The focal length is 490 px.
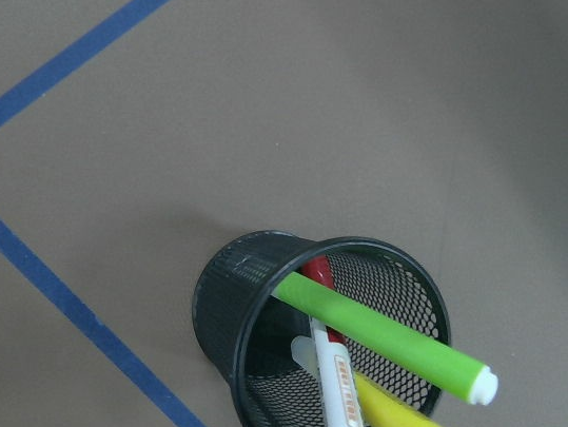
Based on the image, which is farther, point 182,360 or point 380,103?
point 380,103

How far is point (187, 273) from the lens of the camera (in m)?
0.252

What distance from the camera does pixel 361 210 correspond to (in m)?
0.288

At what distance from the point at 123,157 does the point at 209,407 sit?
0.452 feet

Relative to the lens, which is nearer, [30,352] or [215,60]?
[30,352]

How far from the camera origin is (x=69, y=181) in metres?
0.231

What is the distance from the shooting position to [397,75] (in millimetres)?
294

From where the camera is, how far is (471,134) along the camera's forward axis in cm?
31.4

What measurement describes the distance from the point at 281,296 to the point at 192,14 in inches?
5.90

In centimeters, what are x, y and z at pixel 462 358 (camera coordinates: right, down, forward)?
(6.0, 4.9, 16.6)

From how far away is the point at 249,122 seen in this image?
0.262 m

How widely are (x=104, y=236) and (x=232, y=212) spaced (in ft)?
0.214

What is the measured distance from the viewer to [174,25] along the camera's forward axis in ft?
0.809

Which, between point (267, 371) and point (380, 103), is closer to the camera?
point (267, 371)

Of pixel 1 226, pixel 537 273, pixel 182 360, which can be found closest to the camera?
pixel 1 226

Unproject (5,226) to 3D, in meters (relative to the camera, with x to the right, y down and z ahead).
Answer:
(-0.128, 0.006, 0.222)

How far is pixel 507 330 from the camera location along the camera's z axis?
33.0cm

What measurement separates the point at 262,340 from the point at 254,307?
0.342 ft

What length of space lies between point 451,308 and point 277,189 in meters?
0.140

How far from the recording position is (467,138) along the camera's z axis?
0.313 m

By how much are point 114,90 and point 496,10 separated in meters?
0.244

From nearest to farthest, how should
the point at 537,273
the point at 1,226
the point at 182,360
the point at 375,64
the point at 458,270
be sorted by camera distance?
the point at 1,226
the point at 182,360
the point at 375,64
the point at 458,270
the point at 537,273

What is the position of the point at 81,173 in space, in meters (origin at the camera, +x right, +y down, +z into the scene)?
(-0.097, -0.019, 0.233)
